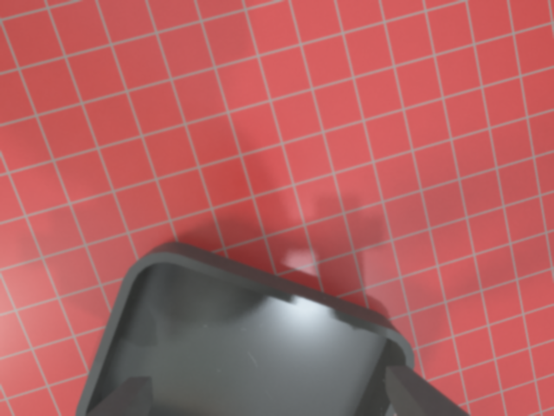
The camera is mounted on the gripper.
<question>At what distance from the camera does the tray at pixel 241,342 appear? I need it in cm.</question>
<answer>The tray at pixel 241,342 sits about 11.2 centimeters away.</answer>
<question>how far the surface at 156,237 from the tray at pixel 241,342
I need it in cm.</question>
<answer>They're about 4.8 centimeters apart.</answer>
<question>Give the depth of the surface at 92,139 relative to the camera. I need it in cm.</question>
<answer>It's 10.3 centimeters away.</answer>
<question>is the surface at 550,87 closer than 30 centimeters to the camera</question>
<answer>yes</answer>
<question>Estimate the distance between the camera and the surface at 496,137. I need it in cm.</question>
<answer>The depth is 11.4 centimeters.</answer>
